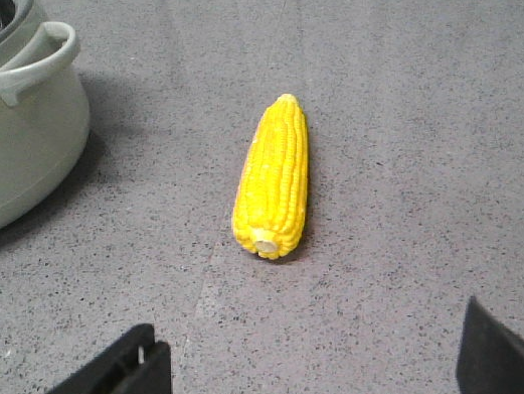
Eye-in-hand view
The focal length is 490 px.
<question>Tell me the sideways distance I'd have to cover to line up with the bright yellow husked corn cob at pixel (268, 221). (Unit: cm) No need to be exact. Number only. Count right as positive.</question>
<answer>-3</answer>
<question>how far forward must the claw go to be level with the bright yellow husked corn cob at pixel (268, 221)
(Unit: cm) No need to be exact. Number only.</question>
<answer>22</answer>
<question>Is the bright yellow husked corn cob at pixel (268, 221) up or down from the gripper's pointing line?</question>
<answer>down</answer>
